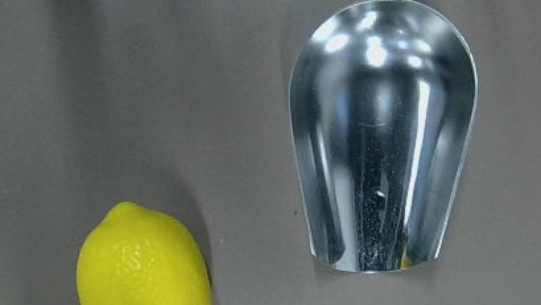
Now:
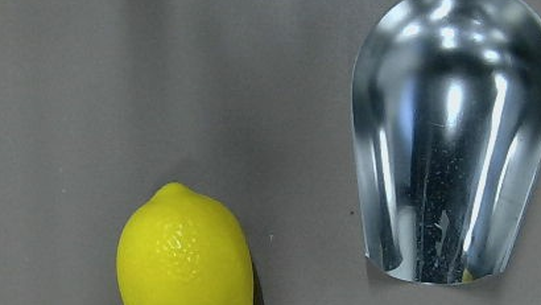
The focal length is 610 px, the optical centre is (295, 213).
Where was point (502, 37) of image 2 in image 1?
[423, 45]
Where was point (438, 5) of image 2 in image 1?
[364, 17]
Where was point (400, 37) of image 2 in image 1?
[331, 48]
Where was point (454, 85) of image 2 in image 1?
[382, 89]
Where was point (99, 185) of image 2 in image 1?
[46, 204]
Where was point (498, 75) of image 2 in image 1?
[421, 79]
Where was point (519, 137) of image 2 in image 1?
[443, 135]
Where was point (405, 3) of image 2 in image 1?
[334, 18]
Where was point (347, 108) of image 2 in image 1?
[284, 114]
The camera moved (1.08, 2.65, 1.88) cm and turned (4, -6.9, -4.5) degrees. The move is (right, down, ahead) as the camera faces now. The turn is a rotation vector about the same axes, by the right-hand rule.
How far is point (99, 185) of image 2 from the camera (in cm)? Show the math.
Match in image 1: (46, 204)
Lens distortion: small
Corrected for the turn = (46, 204) rotated by (-4, 6.9, 4.5) degrees = (128, 230)
Parallax in y = 230 - 185 = 45 px
Pixels from centre = 230 - 213 = 17 px
Depth = (focal length × move down - pixels from centre × move ahead) / parallax = (610 × 2.65 - 17 × 1.88) / 45 = (1616.5 - 31.96) / 45 = 1584.54 / 45 = 35.2 cm
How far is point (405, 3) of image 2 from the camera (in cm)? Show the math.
Match in image 1: (334, 18)
Lens distortion: small
Corrected for the turn = (334, 18) rotated by (-4, 6.9, 4.5) degrees = (421, 68)
Parallax in y = 68 - 3 = 65 px
Pixels from centre = 68 - 213 = -145 px
Depth = (focal length × move down - pixels from centre × move ahead) / parallax = (610 × 2.65 - (-145) × 1.88) / 65 = (1616.5 - (-272.6)) / 65 = 1889.1 / 65 = 29.1 cm
